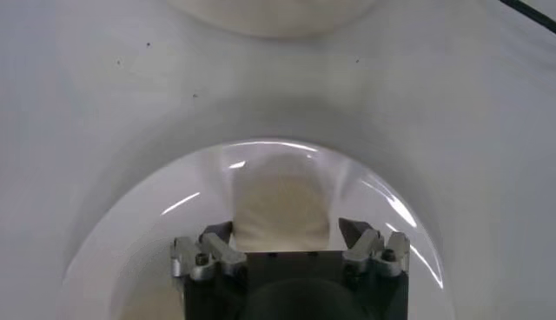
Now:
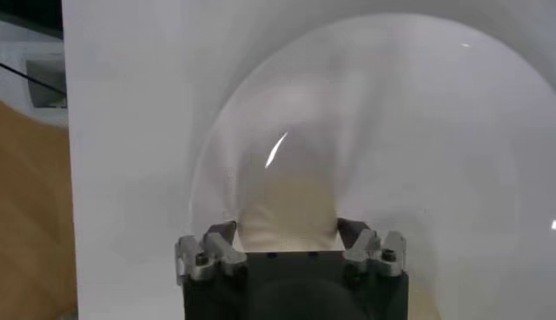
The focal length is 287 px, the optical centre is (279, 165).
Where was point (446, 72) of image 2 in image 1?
[328, 186]
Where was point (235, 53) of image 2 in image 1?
[126, 159]
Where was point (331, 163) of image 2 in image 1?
hidden
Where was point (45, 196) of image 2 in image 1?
out of view
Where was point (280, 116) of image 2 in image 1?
[165, 226]
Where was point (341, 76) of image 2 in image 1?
[228, 189]
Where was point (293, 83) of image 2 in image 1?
[178, 195]
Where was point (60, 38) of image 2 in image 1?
out of view
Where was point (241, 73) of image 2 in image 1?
[132, 179]
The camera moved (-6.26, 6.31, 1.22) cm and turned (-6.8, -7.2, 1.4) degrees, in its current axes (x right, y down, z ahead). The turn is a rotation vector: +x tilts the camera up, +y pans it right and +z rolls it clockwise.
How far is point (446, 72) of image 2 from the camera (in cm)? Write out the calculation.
Same point in image 1: (328, 186)
Lens distortion: small
With the camera's turn undone = (328, 186) rotated by (6.8, 7.2, -1.4) degrees = (366, 150)
Disparity in x = 366 - 446 = -80 px
Pixels from centre = 366 - 279 = 87 px
Depth = (focal length * move right - pixels from centre * move ahead) / disparity = (287 * (-6.26) - 87 * 1.22) / (-80) = (-1796.62 - 106.14) / (-80) = -1902.76 / (-80) = 23.8 cm
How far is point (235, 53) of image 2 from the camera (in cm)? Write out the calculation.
Same point in image 1: (126, 159)
Lens distortion: small
With the camera's turn undone = (126, 159) rotated by (6.8, 7.2, -1.4) degrees = (168, 129)
Disparity in y = 129 - 53 = 76 px
Pixels from centre = 129 - 165 = -36 px
Depth = (focal length * move down - pixels from centre * move ahead) / disparity = (287 * 6.31 - (-36) * 1.22) / 76 = (1810.97 - (-43.92)) / 76 = 1854.89 / 76 = 24.4 cm
